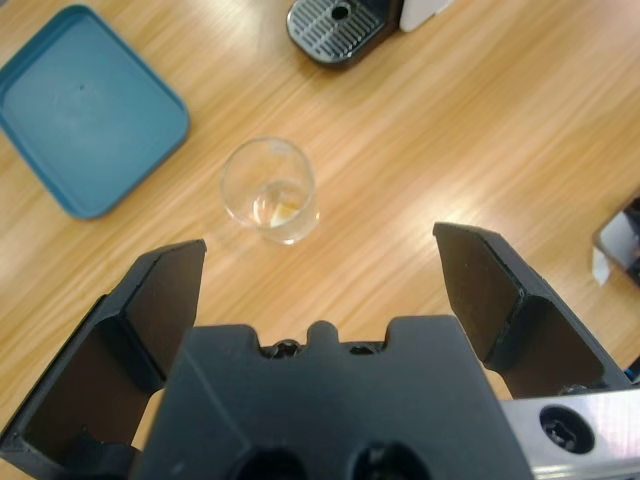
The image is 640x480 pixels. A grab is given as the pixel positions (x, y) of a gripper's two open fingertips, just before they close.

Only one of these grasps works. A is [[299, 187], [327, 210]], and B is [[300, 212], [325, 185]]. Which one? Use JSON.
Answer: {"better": "A", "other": "finger_hits_object"}

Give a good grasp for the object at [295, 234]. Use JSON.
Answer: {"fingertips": [[277, 208], [314, 243]]}

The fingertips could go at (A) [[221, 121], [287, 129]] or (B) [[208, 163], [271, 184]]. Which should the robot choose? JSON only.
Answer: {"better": "B", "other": "misses"}

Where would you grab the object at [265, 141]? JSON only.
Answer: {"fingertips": [[245, 134], [267, 187]]}

